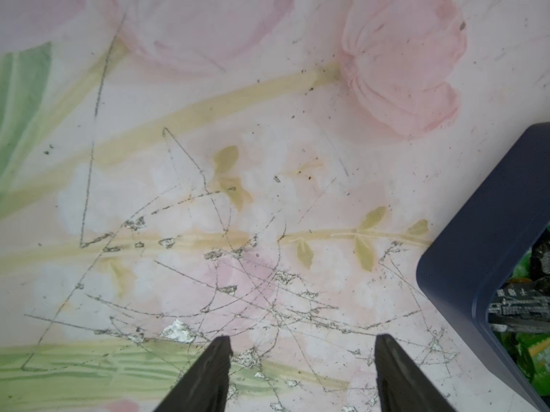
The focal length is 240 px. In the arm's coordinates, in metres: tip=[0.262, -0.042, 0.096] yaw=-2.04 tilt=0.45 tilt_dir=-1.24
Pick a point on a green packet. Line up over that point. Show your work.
Green packet: at (548, 354)
Spot straight below the gripper: (266, 271)
Gap right in the picture ~ 0.237 m
Gap up in the picture ~ -0.086 m
Picture right, in the arm's axes = (cos(yaw), sin(yaw)) = (cos(-2.04), sin(-2.04)) = (-0.452, -0.892)
Picture up, in the arm's axes = (-sin(yaw), cos(yaw)) = (0.892, -0.452)
Move = gap right * picture right + gap up * picture up = 0.237 * (-0.452, -0.892) + (-0.086) * (0.892, -0.452) = (-0.184, -0.173) m
New position = tip + move = (0.262, -0.042) + (-0.184, -0.173) = (0.078, -0.215) m
Length of the move = sqrt((-0.184)**2 + (-0.173)**2) = 0.253 m
Lined up before moving (within 0.02 m)? 0.253 >= 0.02, so no
